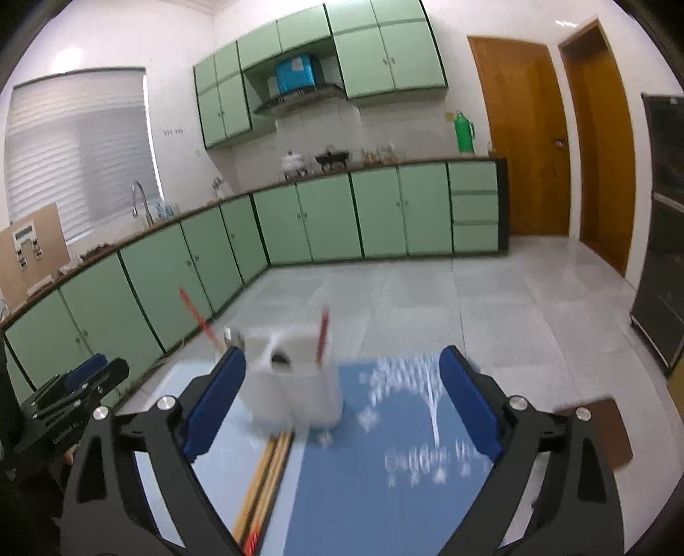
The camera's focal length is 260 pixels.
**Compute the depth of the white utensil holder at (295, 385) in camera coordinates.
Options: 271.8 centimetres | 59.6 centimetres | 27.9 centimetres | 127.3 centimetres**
27.9 centimetres

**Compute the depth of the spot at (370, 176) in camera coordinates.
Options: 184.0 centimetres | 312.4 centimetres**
184.0 centimetres

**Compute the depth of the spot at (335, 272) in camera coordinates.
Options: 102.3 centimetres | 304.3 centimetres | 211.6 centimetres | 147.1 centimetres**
211.6 centimetres

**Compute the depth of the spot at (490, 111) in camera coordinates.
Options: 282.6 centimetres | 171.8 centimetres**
171.8 centimetres

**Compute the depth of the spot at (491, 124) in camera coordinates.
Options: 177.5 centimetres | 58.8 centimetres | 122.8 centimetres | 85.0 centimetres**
177.5 centimetres

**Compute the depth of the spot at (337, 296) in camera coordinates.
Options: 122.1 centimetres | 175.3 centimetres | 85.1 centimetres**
175.3 centimetres

